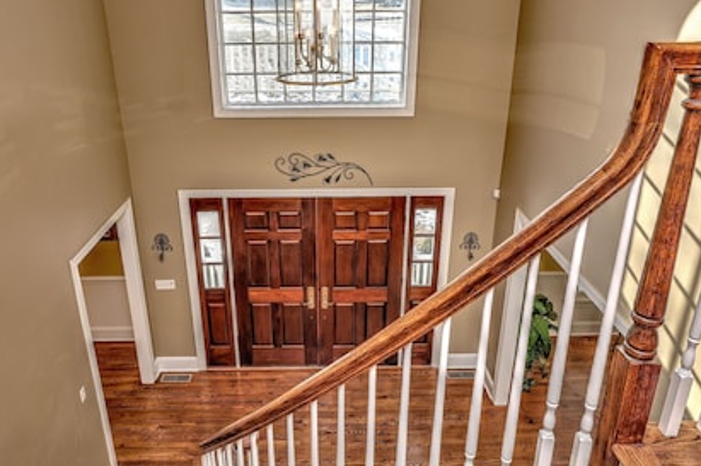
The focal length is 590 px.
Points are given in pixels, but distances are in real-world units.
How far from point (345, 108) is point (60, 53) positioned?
2239 millimetres

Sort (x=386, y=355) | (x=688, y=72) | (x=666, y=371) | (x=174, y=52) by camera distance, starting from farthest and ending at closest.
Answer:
(x=174, y=52) → (x=666, y=371) → (x=386, y=355) → (x=688, y=72)

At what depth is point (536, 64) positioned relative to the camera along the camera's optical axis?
4.40m

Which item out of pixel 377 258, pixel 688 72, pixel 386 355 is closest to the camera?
pixel 688 72

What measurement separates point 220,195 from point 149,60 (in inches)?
51.5

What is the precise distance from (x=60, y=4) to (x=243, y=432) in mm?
3283

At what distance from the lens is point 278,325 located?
235 inches

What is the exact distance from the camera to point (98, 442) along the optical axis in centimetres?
449

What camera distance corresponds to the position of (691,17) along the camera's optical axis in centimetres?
266

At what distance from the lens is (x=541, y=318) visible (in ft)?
17.3

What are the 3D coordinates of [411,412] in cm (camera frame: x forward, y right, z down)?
(531, 53, 156)

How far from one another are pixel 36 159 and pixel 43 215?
0.36m

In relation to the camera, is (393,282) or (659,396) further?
(393,282)

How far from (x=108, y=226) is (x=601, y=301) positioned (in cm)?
361

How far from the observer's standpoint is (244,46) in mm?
4855

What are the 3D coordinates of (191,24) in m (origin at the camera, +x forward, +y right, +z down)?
(4.59, -1.28, -1.68)

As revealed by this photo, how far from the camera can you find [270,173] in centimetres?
519

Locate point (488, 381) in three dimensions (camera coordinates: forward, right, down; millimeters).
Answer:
(5628, 1267, 1363)

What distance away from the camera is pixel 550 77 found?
415 centimetres

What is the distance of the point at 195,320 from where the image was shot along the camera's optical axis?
580 cm

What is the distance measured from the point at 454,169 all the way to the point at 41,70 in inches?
133

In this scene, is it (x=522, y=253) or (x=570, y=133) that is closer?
(x=522, y=253)

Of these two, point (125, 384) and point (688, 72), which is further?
point (125, 384)
